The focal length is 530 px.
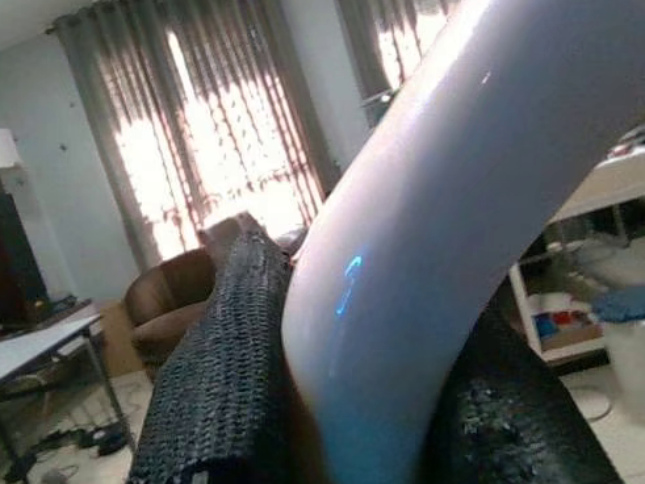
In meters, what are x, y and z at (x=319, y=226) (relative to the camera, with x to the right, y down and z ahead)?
(0.000, -0.002, 0.075)

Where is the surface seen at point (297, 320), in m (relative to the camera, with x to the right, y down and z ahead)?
(-0.003, 0.010, 0.069)

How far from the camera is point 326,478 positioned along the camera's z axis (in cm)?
6.6

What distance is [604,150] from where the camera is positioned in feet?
0.227

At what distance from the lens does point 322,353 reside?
0.065m

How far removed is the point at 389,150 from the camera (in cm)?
6.9

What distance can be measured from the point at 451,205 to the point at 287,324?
26 mm

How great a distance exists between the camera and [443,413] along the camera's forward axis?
0.061 metres

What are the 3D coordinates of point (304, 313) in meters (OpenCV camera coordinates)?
(-0.002, 0.009, 0.069)

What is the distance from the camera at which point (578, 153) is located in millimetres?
68

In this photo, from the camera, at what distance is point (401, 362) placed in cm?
6.3

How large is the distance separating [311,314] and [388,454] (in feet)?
0.061

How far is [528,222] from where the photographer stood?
6.8 centimetres

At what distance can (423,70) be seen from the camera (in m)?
0.073

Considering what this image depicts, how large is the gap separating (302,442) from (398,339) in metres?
0.018
